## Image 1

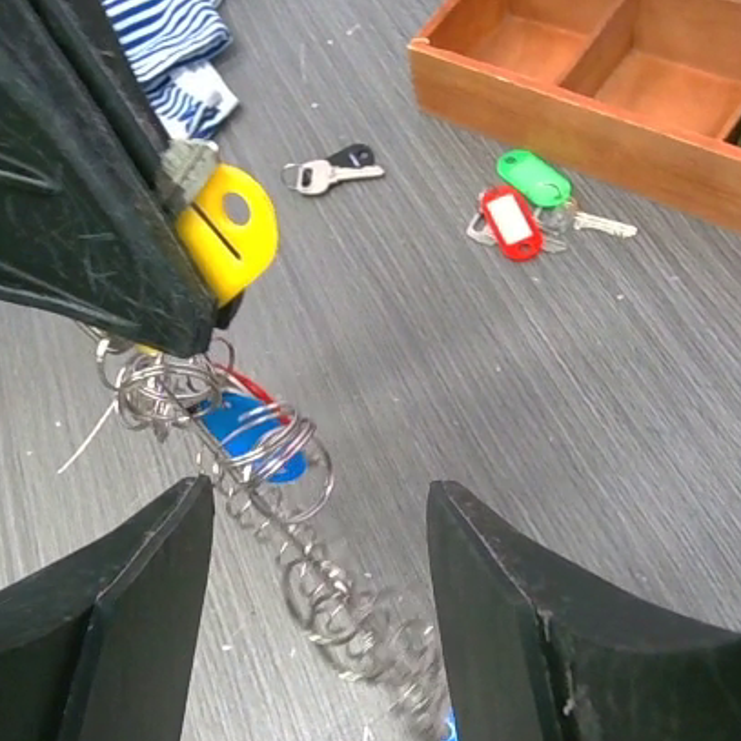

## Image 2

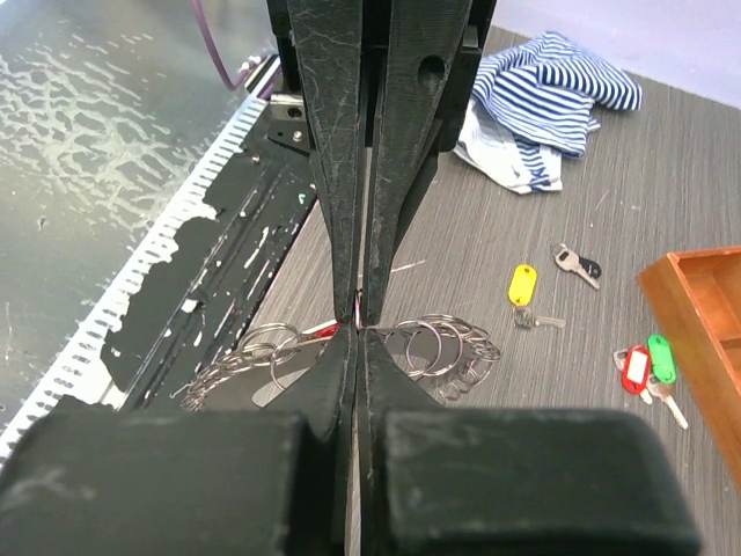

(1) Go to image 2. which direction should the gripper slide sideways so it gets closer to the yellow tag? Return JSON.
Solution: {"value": "right"}
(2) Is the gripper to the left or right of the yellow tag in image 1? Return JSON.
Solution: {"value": "right"}
